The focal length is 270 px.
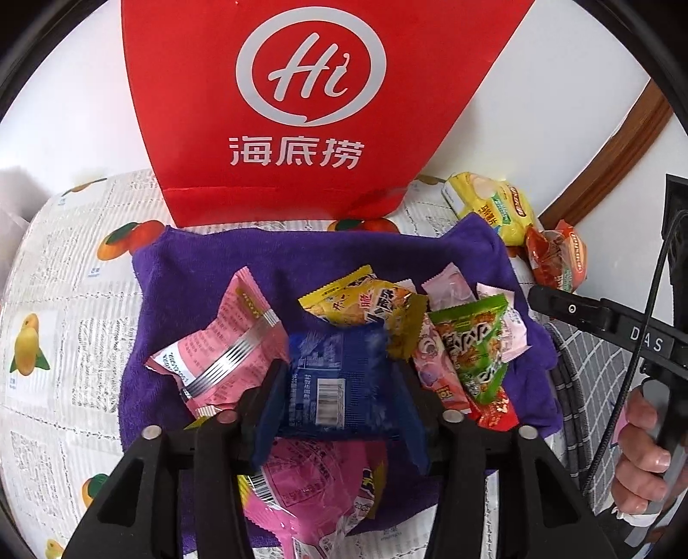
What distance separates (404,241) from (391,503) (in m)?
0.201

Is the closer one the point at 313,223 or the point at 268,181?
the point at 268,181

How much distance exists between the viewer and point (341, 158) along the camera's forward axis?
175 mm

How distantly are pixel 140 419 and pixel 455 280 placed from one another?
0.264 meters

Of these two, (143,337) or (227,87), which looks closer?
(227,87)

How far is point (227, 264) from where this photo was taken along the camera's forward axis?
0.600 ft

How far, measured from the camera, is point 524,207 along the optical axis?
31.0 centimetres

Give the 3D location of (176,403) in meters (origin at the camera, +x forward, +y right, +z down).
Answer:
(0.128, -0.098, 0.062)

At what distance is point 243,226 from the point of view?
22.9cm

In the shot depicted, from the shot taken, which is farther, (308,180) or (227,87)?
(308,180)

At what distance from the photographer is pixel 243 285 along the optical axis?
5.90 inches

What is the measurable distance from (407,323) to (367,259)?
0.250 feet

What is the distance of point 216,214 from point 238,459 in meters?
0.209

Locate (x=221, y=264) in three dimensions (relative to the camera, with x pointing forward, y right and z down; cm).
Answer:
(18.1, -8.8, -2.6)

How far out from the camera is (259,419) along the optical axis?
0.073 meters

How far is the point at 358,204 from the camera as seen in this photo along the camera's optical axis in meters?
0.234

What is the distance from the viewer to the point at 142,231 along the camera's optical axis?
0.663 ft

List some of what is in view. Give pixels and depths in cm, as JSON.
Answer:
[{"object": "red paper bag", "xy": [301, 108], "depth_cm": 12.9}, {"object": "purple towel", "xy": [207, 275], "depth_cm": 17.7}]
